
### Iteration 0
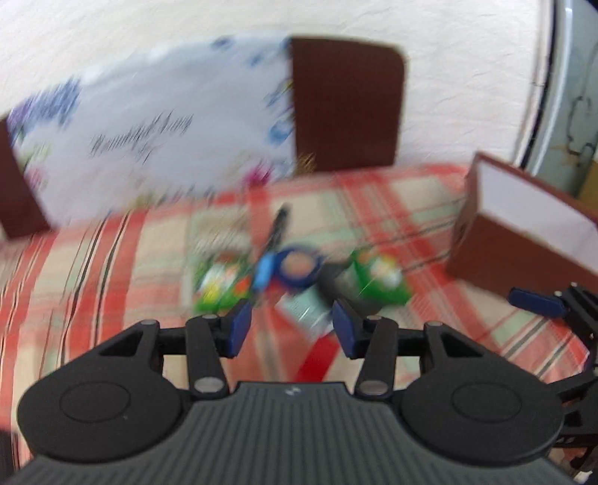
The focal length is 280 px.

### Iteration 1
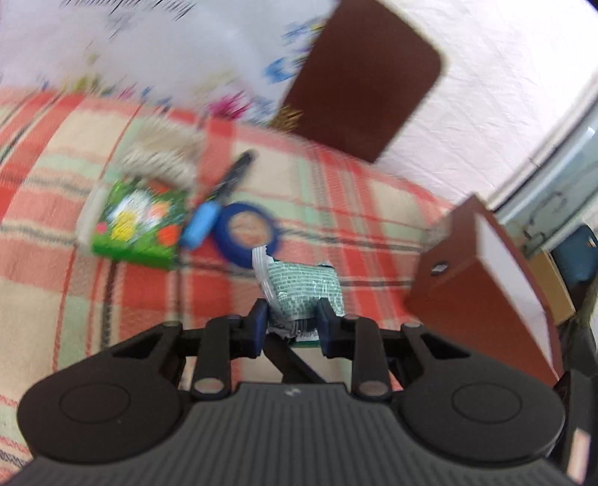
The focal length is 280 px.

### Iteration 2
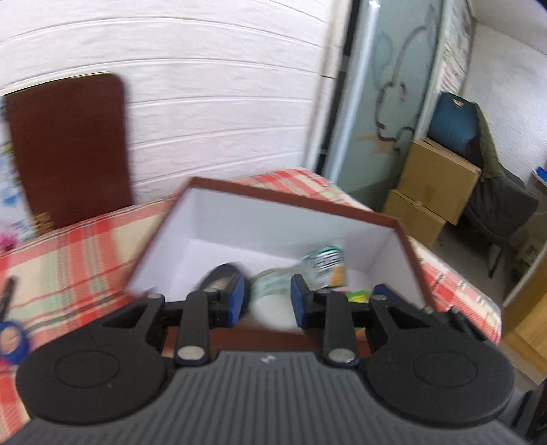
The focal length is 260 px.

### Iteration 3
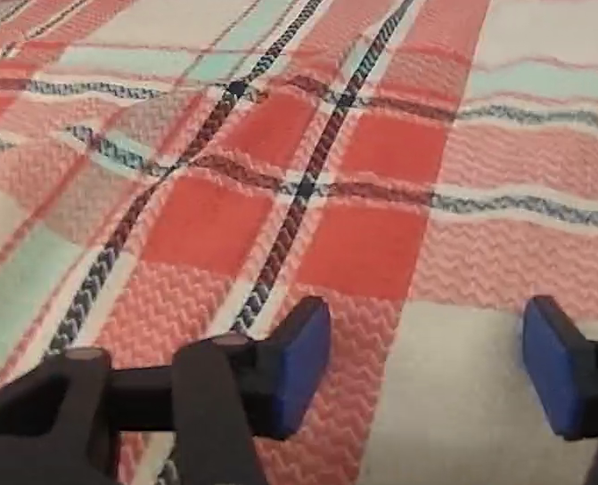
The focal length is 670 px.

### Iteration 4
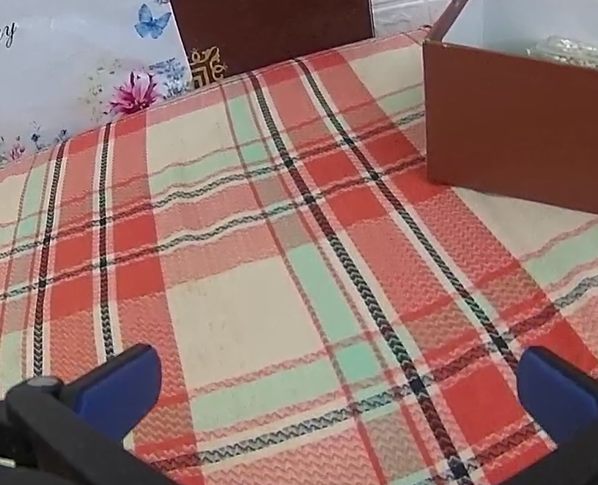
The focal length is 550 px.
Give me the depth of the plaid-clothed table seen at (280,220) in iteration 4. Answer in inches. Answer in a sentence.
I'd estimate 13.8 inches.
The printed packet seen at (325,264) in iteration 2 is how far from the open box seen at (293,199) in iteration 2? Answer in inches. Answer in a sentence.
I get 3.5 inches.
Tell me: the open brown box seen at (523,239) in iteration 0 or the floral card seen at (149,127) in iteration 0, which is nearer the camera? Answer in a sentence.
The open brown box is nearer the lens.
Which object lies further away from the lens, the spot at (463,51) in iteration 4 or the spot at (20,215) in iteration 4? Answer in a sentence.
I'd go with the spot at (20,215) in iteration 4.
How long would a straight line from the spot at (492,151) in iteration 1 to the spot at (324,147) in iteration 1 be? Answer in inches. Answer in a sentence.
My estimate is 16.8 inches.
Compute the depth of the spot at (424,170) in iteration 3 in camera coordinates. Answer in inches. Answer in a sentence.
I'd estimate 7.7 inches.
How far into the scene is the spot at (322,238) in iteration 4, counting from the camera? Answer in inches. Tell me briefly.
About 13.0 inches.
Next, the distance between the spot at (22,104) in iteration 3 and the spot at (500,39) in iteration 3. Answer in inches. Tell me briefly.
About 7.7 inches.
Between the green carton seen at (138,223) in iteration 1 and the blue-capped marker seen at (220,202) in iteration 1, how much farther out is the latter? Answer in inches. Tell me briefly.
Estimated 2.2 inches.
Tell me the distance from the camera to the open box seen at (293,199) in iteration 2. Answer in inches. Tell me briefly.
11.8 inches from the camera.
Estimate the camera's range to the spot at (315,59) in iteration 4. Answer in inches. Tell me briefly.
19.7 inches, roughly.
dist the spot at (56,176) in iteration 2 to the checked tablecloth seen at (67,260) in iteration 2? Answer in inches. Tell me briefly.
Just about 4.9 inches.
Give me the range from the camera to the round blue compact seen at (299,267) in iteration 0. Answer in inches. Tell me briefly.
Around 11.6 inches.
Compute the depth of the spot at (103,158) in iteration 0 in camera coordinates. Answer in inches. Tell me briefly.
Roughly 13.2 inches.
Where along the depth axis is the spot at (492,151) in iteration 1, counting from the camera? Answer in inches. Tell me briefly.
Roughly 19.2 inches from the viewpoint.
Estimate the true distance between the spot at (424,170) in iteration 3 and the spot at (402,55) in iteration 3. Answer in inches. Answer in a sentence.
It's about 2.8 inches.
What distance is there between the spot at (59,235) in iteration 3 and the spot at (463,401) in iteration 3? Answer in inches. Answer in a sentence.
It's about 4.8 inches.
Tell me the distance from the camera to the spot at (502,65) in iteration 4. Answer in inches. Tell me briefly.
About 10.4 inches from the camera.
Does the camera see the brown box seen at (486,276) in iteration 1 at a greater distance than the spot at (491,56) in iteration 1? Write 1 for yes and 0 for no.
0
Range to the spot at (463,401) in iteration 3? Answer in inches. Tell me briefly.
Approximately 5.4 inches.
